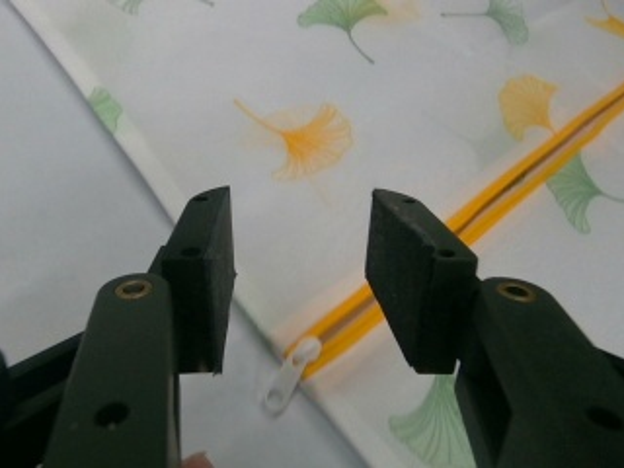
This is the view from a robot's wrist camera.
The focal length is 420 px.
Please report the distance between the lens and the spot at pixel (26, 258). 6.1 in, roughly.
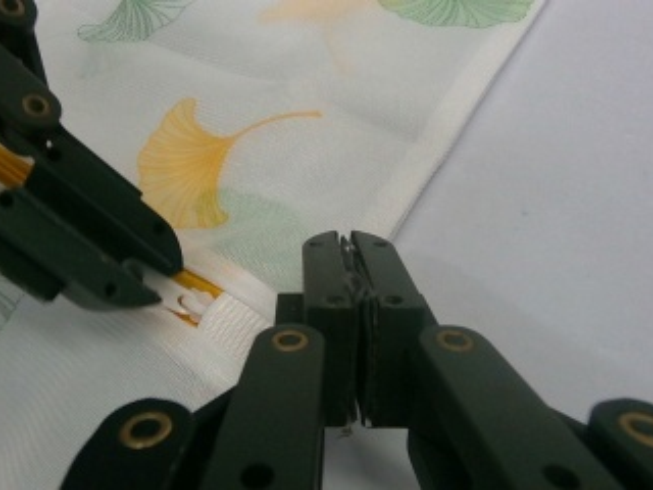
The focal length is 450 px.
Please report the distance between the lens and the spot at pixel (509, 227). 4.8 in, roughly.
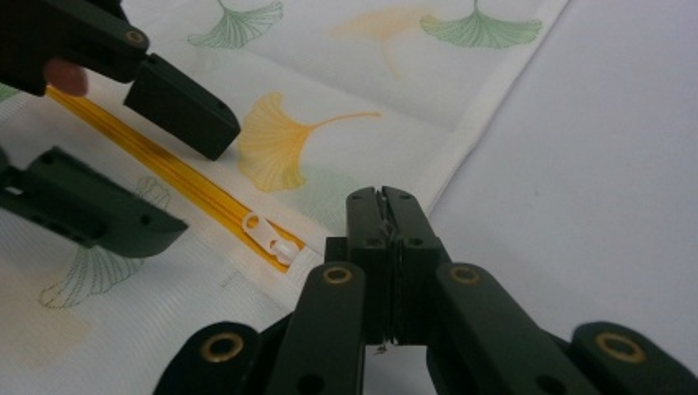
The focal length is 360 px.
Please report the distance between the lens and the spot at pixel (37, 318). 4.8 in, roughly.
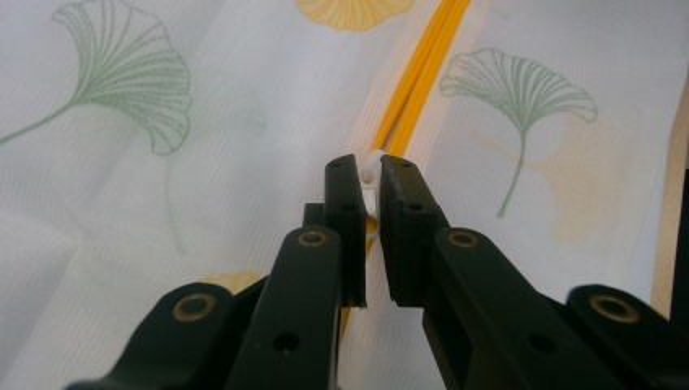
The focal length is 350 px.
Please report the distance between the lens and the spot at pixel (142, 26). 4.4 in, roughly.
